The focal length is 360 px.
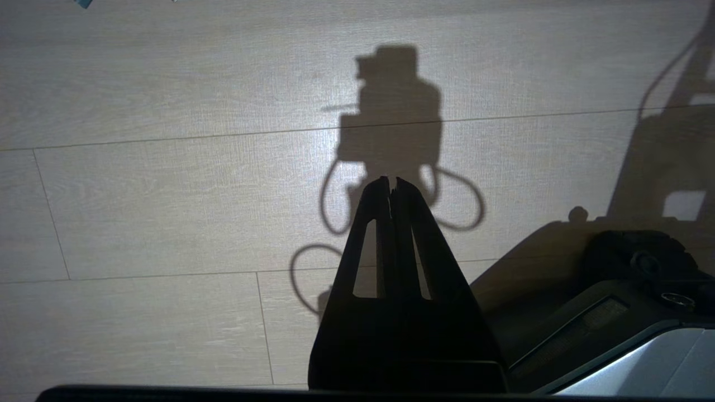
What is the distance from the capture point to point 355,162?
48.9cm

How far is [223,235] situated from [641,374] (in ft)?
1.590

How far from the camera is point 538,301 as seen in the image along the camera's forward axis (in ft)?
1.705

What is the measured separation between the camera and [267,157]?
490 mm

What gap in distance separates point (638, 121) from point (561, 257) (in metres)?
0.201

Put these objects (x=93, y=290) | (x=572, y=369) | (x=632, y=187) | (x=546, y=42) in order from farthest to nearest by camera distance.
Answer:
(x=93, y=290) → (x=632, y=187) → (x=546, y=42) → (x=572, y=369)

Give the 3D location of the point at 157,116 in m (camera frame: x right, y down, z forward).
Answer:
(-0.267, -0.115, 0.481)

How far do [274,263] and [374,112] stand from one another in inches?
10.03

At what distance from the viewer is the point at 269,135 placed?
0.483 metres

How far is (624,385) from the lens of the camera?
11.12 inches

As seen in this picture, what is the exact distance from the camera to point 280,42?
1.492 ft

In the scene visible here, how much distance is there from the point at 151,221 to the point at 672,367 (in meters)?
0.595

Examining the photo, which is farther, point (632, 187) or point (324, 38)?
point (632, 187)

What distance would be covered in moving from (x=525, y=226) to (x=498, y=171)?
0.090 metres

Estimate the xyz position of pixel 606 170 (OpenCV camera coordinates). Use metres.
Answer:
(0.330, -0.045, 0.485)

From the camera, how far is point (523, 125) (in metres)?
0.473

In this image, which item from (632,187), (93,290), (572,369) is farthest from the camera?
(93,290)

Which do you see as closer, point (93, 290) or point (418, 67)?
point (418, 67)

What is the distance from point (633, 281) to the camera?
333 mm

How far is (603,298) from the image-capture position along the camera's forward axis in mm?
327

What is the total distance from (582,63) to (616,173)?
15.3cm

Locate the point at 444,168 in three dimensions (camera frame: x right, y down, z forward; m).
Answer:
(0.115, -0.048, 0.489)

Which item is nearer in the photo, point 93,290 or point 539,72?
point 539,72
